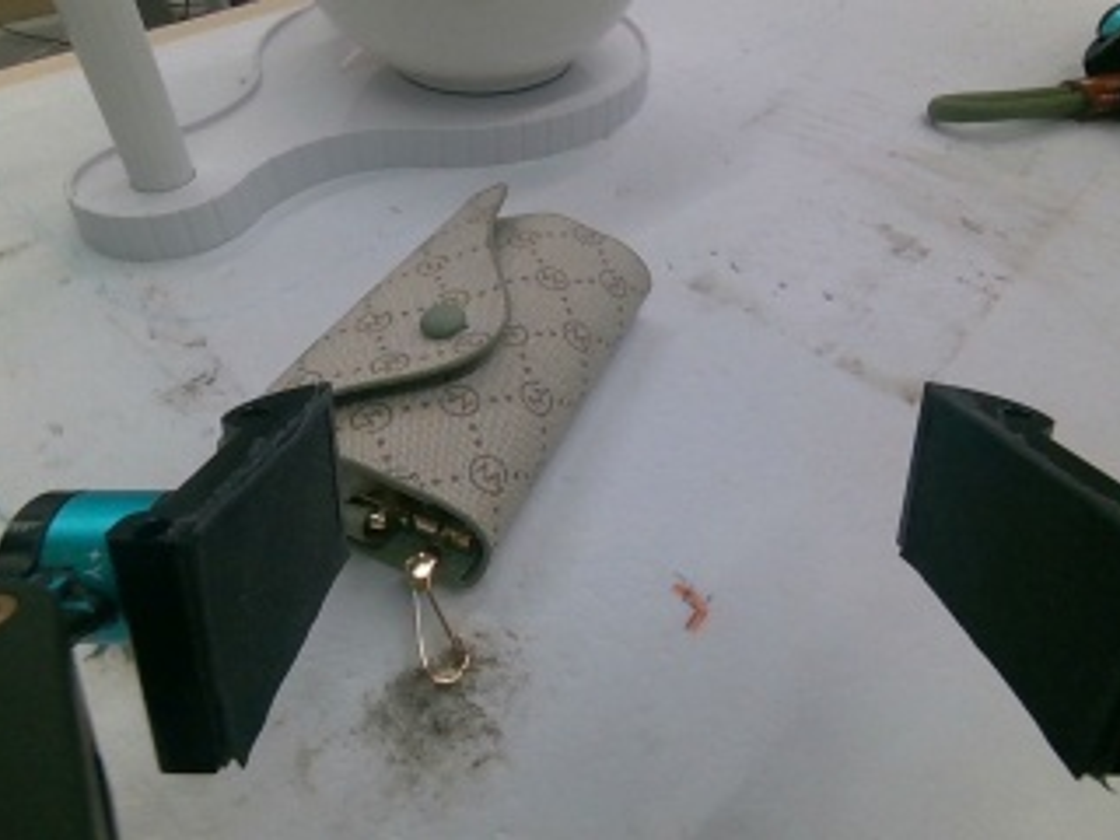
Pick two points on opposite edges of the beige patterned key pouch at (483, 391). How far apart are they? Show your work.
Real size ≈ 5.8 cm
Opposite edges: (350, 311), (560, 437)
Apparent size = sqrt((560 - 350)^2 + (437 - 311)^2) = 245 px
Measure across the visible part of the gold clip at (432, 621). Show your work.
Real size ≈ 2.6 cm
Opposite edges: (411, 559), (453, 681)
Apparent size = sqrt((453 - 411)^2 + (681 - 559)^2) = 129 px
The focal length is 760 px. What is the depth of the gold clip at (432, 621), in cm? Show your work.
Depth = focal length * real size / apparent size = 760 * 2.6 / 129 = 15.3 cm
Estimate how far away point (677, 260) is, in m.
0.244
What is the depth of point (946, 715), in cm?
14.5
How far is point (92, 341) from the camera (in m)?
0.212
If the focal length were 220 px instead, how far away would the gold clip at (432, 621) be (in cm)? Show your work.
Depth = focal length * real size / apparent size = 220 * 2.6 / 129 = 4.4 cm
